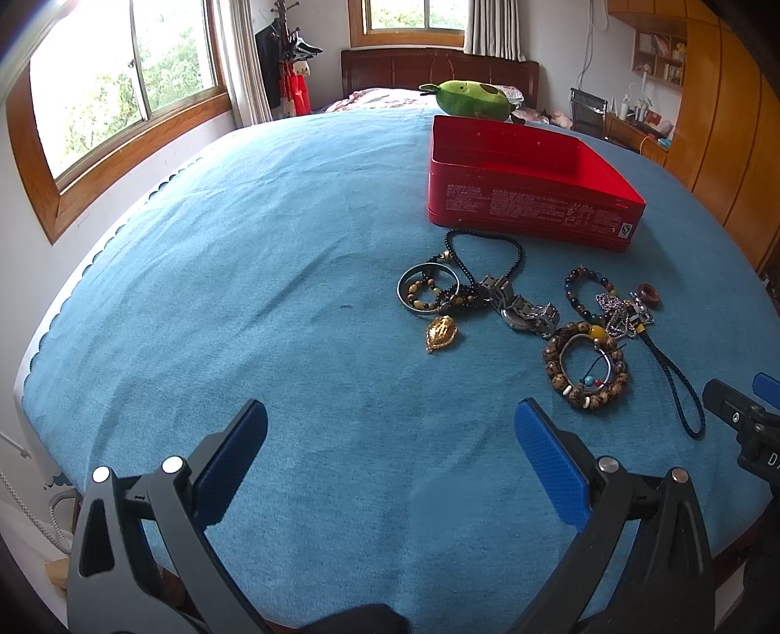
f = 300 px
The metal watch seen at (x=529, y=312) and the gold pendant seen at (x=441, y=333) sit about 7.2 cm from each other.
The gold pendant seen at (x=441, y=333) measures 2.4 cm across.
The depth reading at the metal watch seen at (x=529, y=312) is 21.0 cm.
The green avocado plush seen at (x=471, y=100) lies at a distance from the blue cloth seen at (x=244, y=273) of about 63.0 cm.
